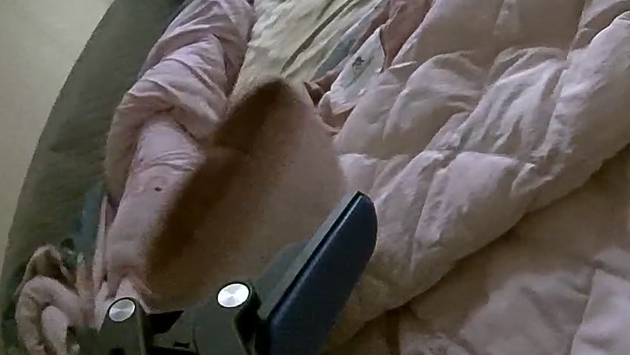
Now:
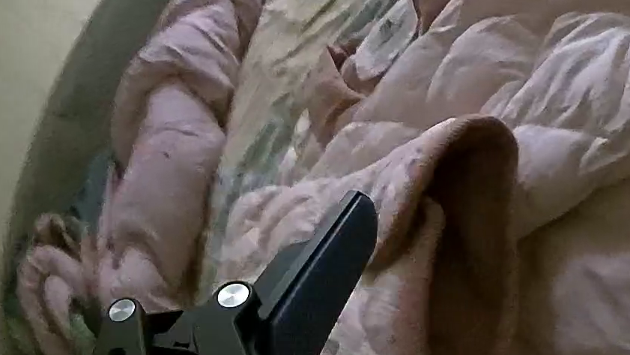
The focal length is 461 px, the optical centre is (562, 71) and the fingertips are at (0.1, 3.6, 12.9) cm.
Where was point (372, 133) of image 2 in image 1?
[341, 165]
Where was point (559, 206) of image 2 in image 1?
[495, 228]
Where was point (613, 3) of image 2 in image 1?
[548, 37]
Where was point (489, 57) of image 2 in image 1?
[440, 91]
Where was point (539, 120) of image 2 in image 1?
[477, 147]
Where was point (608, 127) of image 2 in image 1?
[536, 154]
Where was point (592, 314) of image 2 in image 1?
[529, 328]
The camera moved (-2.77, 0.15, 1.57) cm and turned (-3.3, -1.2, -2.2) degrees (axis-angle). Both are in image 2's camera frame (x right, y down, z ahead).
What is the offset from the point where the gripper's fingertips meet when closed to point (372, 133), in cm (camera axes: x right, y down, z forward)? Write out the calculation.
Match in image 1: (341, 165)
Lens distortion: too large to triangulate
Depth ≈ 30.1 cm
Right of the camera ≈ -13.3 cm
Down from the camera ≈ 4.4 cm
Offset = (right, down, depth) - fingertips = (-13.3, 4.4, 30.1) - (0.1, 3.6, 12.9) = (-13.4, 0.8, 17.2) cm
Between the fingers? no
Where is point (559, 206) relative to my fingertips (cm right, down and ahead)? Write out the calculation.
Match in image 1: (495, 228)
Lens distortion: small
With the camera's turn undone = (495, 228) rotated by (3.3, 1.2, 2.2) degrees = (501, 196)
Parallax in x = 501 - 559 = -58 px
Pixels from centre = 501 - 562 = -61 px
Depth = (focal length * move right - pixels from centre * move ahead) / parallax = (461 * (-2.77) - (-61) * 1.57) / (-58) = (-1276.97 - (-95.77)) / (-58) = -1181.2 / (-58) = 20.4 cm
Right of the camera ≈ -0.1 cm
Down from the camera ≈ 6.1 cm
Offset = (right, down, depth) - fingertips = (-0.1, 6.1, 20.4) - (0.1, 3.6, 12.9) = (-0.2, 2.5, 7.5) cm
Between the fingers? no
